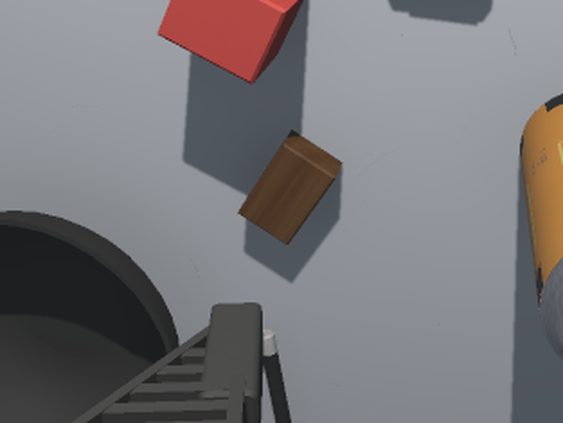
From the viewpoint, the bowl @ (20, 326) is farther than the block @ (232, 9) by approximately 15.3 centimeters.
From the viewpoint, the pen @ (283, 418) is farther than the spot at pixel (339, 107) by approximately 7.7 centimeters.
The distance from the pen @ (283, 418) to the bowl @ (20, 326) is 15.4 centimeters.
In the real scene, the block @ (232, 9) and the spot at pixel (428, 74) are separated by 9.4 centimeters, point to point.
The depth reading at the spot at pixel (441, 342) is 40.5 centimeters.
